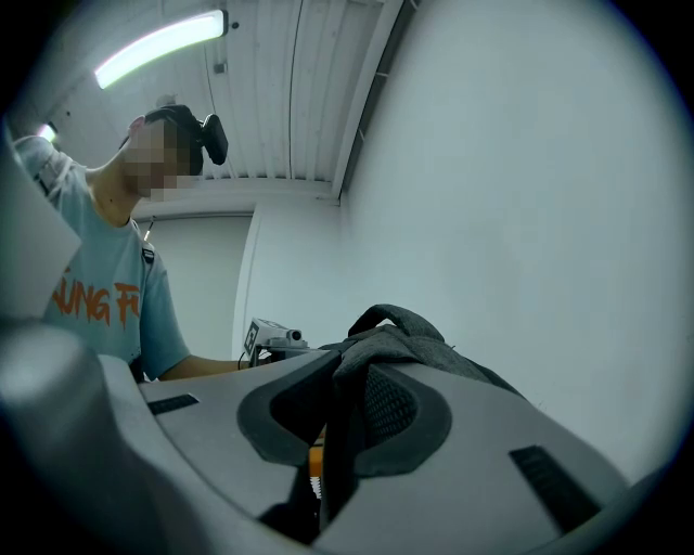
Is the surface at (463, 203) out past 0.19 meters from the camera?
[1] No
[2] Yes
2
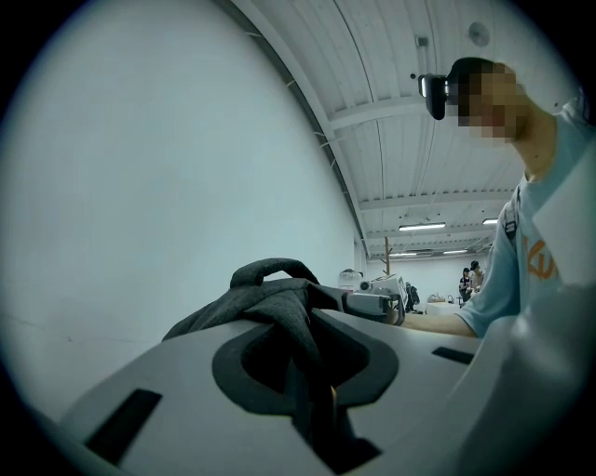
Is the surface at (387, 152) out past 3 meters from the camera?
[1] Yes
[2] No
2
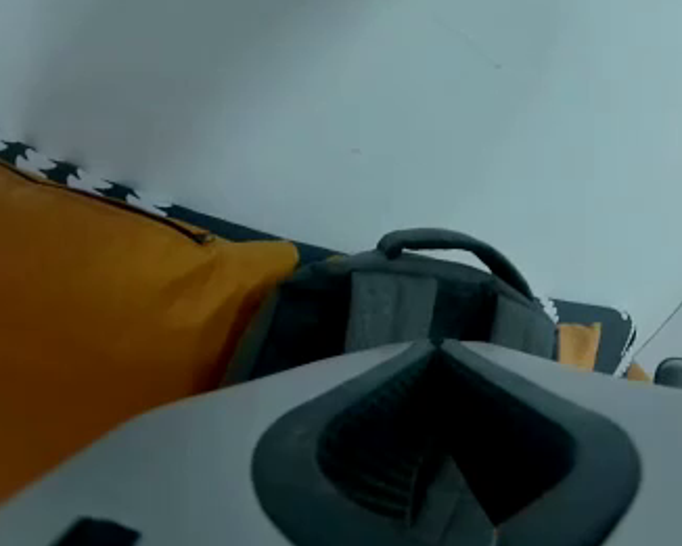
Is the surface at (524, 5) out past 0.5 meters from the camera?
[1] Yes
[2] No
2
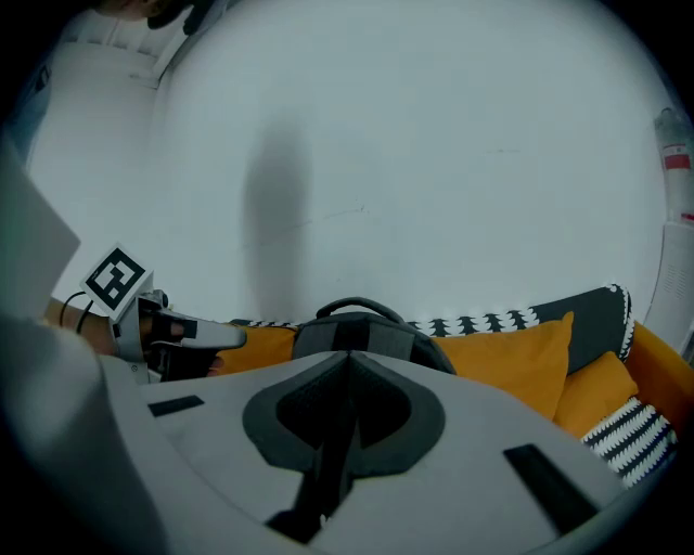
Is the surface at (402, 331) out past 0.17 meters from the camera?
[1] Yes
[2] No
1
